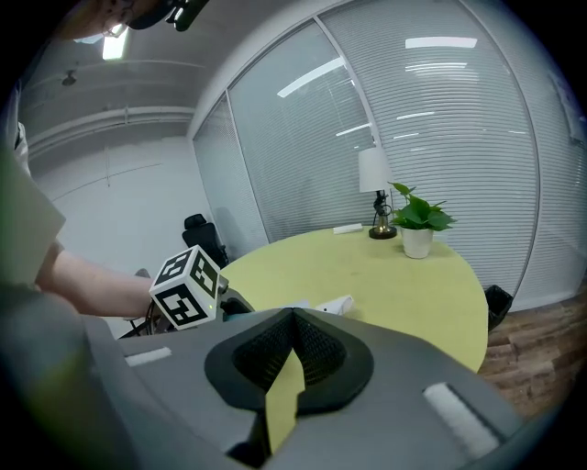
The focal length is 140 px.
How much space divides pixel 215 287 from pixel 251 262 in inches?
21.14

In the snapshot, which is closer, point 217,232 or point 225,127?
point 225,127

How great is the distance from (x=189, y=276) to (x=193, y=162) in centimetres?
250.5

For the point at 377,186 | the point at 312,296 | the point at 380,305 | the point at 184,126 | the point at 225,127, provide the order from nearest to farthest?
the point at 380,305 → the point at 312,296 → the point at 377,186 → the point at 225,127 → the point at 184,126

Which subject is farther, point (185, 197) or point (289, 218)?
point (185, 197)

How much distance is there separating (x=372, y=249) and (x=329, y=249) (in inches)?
6.98

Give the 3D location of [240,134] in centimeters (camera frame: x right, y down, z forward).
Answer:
(-50.2, -96.3, 108.6)

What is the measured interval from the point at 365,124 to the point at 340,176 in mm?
338

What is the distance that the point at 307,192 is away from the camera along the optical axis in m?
0.956

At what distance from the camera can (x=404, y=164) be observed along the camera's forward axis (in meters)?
0.569

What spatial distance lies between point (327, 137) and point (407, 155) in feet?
1.541

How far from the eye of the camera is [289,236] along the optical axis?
120.3cm

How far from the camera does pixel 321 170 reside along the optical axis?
84.2cm

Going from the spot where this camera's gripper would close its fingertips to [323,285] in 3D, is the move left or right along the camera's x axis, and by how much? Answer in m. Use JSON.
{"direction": "right", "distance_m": 0.085}

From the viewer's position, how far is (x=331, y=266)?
44.2 cm

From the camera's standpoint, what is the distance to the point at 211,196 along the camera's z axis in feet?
5.788

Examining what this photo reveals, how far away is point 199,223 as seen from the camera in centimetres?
182.4

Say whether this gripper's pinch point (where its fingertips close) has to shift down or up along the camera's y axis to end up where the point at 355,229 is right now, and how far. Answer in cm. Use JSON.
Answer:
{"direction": "up", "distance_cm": 8.9}

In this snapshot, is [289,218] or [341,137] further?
[289,218]

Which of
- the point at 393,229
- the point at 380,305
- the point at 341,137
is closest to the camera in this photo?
the point at 380,305

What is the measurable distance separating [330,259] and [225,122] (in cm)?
169.2

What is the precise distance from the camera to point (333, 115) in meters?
0.659

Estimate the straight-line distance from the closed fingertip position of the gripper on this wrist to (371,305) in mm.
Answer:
238

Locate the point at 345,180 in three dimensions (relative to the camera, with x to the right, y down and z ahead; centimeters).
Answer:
(31.2, -34.4, 78.5)

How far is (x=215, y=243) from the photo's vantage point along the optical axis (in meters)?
1.931

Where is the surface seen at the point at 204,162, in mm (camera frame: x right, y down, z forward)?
(-1229, -1030, 1585)

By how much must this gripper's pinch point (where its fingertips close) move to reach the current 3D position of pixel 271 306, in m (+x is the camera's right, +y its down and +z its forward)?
(-0.048, 0.120, 0.216)
